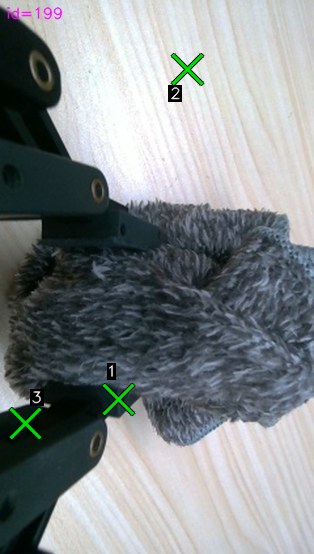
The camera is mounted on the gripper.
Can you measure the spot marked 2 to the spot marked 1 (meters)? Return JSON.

{"estimate_m": 0.160}

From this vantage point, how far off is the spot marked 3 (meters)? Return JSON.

{"estimate_m": 0.068}

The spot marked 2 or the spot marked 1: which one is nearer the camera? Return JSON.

{"estimate": "spot marked 1"}

